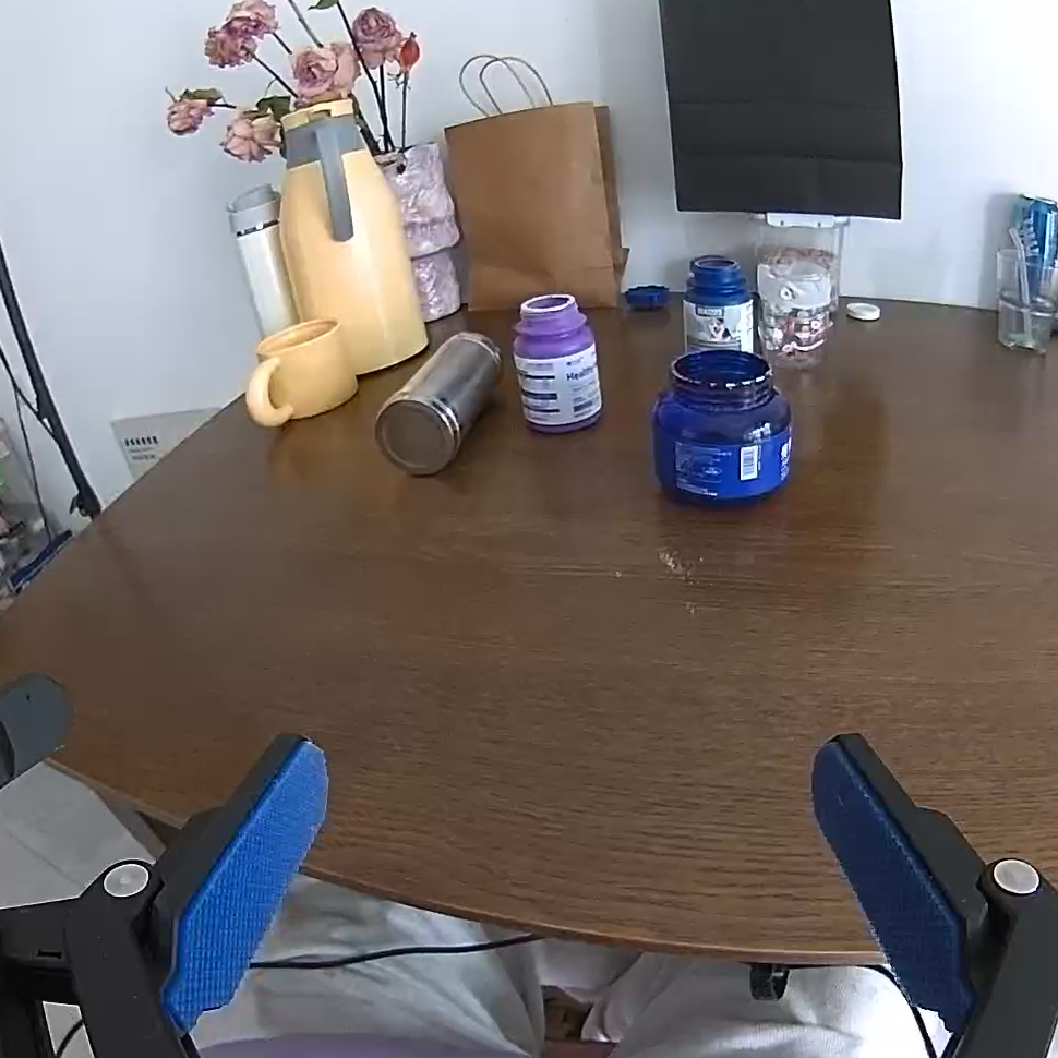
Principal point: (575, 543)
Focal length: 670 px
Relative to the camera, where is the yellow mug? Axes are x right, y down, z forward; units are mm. (-261, -175, 588)
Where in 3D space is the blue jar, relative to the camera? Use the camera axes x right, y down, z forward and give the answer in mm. (86, -63, 376)
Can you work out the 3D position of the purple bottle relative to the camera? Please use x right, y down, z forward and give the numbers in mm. (-9, -139, 482)
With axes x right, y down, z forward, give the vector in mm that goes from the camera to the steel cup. (-94, -105, 458)
